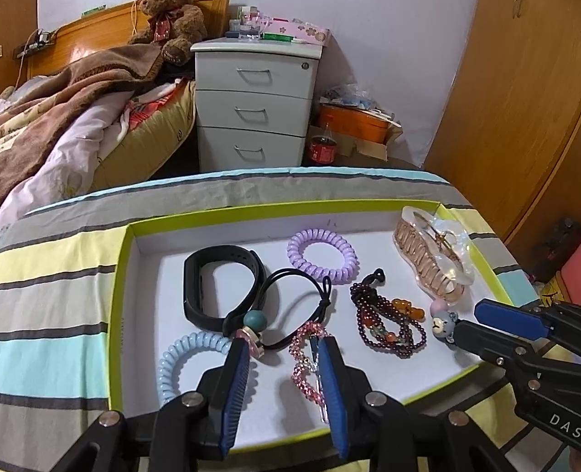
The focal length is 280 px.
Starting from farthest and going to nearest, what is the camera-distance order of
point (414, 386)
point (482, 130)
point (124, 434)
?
point (482, 130) > point (414, 386) > point (124, 434)

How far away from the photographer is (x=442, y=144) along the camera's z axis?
1.116 metres

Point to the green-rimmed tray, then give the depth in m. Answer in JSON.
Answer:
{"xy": [121, 278], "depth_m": 0.148}

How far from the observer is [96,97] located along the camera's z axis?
1.721 feet

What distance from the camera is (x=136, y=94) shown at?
0.706m

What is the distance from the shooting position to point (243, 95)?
0.819 metres

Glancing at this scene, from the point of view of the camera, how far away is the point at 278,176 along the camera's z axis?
0.290 m

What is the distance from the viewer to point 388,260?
0.224m

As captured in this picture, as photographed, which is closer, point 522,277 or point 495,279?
point 495,279

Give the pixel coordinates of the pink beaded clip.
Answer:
(309, 365)

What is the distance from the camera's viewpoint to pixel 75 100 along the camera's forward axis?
20.02 inches

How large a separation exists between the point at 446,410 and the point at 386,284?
0.346 feet

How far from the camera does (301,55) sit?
709 mm

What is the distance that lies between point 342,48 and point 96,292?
1297mm

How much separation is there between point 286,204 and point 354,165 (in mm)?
1014

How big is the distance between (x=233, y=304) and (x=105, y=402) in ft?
0.344

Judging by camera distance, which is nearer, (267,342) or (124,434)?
(124,434)

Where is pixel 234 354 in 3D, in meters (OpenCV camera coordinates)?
(-0.021, 0.044, 0.097)

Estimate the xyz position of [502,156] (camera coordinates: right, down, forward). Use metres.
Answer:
(0.633, -0.263, 0.642)
